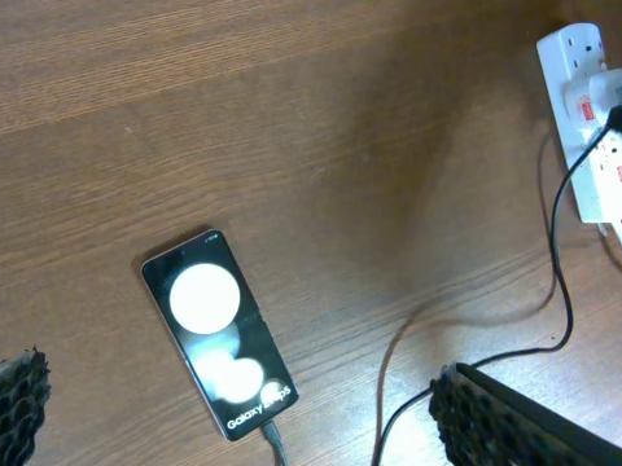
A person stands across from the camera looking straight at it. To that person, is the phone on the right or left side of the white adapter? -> Right
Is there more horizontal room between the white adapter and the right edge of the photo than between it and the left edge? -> No
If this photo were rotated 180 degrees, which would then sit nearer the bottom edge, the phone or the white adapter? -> The white adapter
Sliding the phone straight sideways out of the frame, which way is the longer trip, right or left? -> Right
